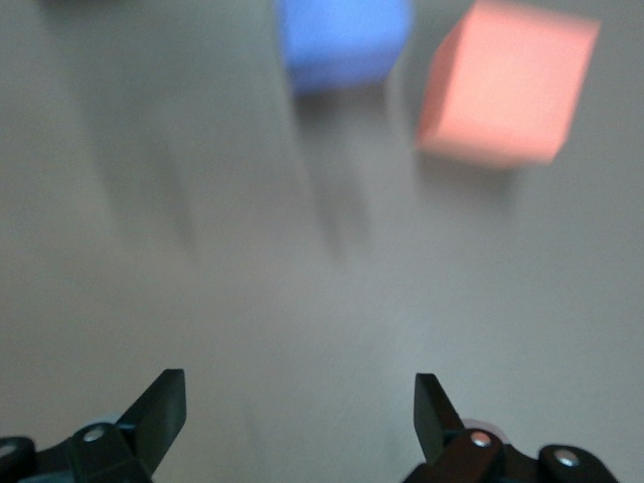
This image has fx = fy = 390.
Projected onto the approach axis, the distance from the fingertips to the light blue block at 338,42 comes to 1.7 inches.
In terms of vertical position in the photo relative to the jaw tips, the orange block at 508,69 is further up.
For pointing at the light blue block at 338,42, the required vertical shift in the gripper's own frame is up.
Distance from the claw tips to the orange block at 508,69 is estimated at 7.1 inches.
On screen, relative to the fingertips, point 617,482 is lower.
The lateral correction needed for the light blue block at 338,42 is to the right.
